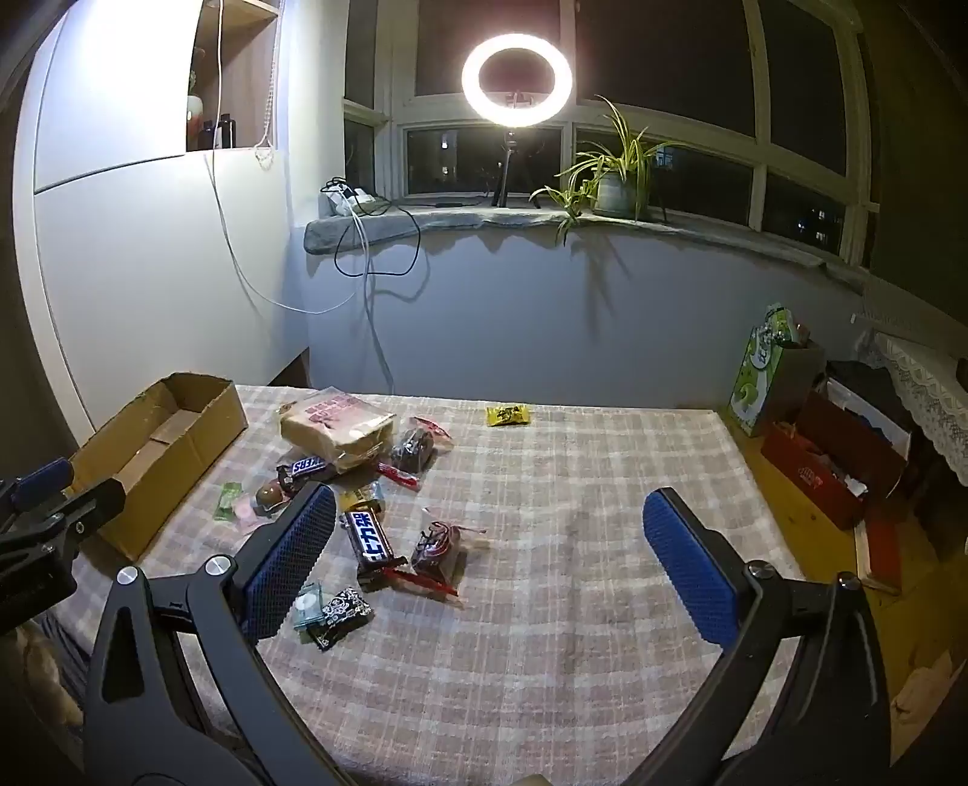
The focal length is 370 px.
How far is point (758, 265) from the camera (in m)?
0.659
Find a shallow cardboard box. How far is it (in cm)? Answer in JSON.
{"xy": [186, 410], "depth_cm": 41.7}
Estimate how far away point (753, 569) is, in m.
0.060
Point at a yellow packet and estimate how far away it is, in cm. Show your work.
Pixel: (515, 413)
Edges: (487, 416), (529, 413)
Size in the image = √((529 - 487)² + (416 - 413)²) = 42 px
Real size ≈ 4.8 cm
Depth = focal length · real size / size in the image = 370 · 4.8 / 42 = 42.3 cm
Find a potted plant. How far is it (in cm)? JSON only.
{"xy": [616, 189], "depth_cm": 64.8}
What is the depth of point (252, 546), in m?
0.068
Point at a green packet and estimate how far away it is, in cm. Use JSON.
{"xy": [230, 490], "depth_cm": 30.4}
